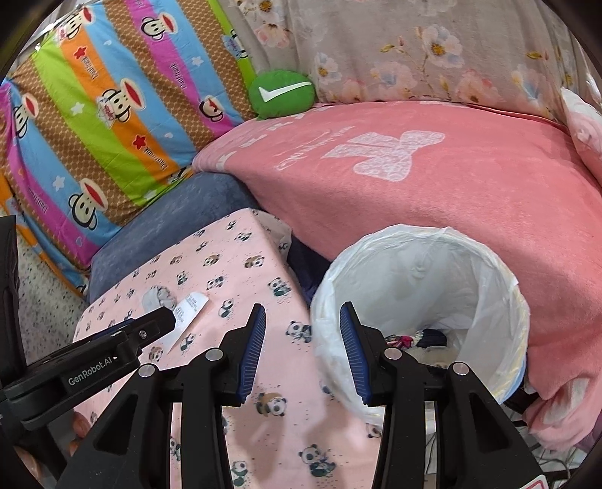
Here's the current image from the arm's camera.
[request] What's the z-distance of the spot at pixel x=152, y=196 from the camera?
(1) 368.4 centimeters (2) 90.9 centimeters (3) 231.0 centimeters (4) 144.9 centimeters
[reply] (2) 90.9 centimeters
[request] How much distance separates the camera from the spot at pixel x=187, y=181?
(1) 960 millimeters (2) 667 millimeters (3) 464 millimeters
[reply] (1) 960 millimeters
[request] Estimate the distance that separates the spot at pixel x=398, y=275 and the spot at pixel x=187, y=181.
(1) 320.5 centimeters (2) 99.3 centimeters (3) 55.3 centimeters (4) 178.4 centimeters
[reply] (2) 99.3 centimeters
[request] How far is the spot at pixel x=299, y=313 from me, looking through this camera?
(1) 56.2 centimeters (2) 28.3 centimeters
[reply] (2) 28.3 centimeters
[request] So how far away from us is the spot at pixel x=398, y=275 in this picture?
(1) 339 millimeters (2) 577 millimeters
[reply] (1) 339 millimeters
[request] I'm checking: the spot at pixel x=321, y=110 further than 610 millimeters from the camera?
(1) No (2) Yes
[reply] (2) Yes
